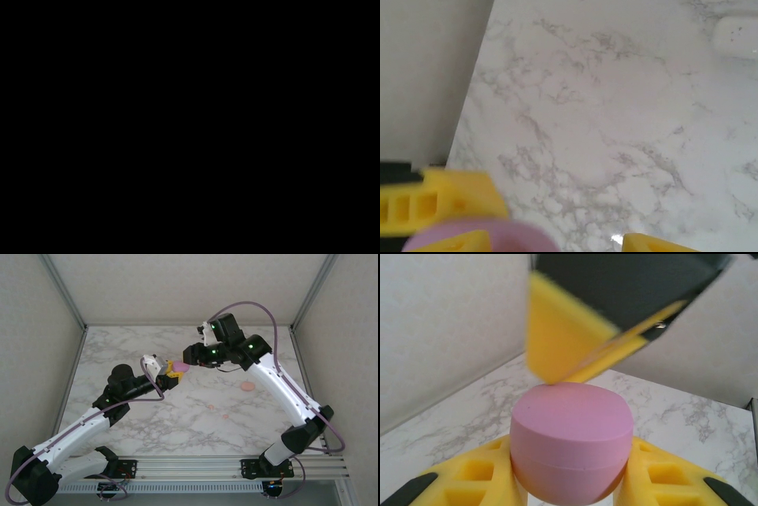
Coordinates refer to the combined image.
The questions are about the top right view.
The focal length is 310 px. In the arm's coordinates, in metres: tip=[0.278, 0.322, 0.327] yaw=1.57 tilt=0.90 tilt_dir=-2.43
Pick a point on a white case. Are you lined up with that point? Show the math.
White case: at (743, 33)
Where the gripper would land, going straight down: (742, 201)
Error right in the picture ≈ 0.021 m
Error up in the picture ≈ 0.178 m
Picture right, in the arm's axes = (cos(yaw), sin(yaw)) = (cos(1.57), sin(1.57)) = (0.001, 1.000)
Picture up, in the arm's axes = (-sin(yaw), cos(yaw)) = (-1.000, 0.001)
Move = error right × picture right + error up × picture up = 0.021 × (0.001, 1.000) + 0.178 × (-1.000, 0.001) = (-0.178, 0.021) m
Goal = tip + move = (0.278, 0.322) + (-0.178, 0.021) = (0.100, 0.343) m
Distance to move = √((-0.178)² + 0.021²) = 0.179 m
Lined up (within 0.02 m)? 0.179 ≥ 0.02, so no
